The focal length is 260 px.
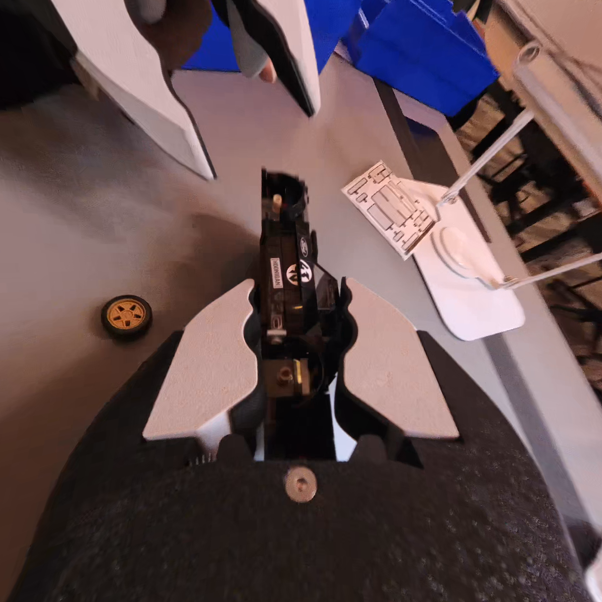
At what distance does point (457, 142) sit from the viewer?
53.0 cm

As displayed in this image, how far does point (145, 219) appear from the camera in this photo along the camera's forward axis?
0.609 ft

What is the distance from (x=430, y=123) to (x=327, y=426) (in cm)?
61.3

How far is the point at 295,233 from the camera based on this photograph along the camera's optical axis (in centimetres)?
14.3

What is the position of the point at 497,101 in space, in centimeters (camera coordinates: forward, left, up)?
(151.0, -113.3, 114.6)

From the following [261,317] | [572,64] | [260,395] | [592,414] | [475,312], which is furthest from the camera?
[592,414]

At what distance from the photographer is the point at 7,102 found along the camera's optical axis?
0.565 ft

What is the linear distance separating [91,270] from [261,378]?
0.146 m

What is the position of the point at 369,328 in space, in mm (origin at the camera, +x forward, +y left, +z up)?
(94, -24, -10)

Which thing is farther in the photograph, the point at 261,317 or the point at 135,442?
the point at 261,317

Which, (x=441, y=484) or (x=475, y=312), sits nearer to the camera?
(x=441, y=484)

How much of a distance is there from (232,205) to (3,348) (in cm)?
16.4

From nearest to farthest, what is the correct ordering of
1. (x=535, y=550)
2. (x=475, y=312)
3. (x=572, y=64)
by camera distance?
(x=535, y=550) → (x=572, y=64) → (x=475, y=312)

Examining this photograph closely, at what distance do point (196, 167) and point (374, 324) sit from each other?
0.098 m

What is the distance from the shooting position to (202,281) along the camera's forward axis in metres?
0.186

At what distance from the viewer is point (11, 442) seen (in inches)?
4.66

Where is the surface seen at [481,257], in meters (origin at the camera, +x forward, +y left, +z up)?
(0.369, -0.253, 0.061)

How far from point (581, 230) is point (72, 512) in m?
1.772

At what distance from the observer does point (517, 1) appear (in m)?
0.203

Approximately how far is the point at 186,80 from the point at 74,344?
26.7 cm

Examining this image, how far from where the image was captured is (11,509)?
0.111 m

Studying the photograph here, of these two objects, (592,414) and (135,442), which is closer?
(135,442)

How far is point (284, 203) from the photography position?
154mm
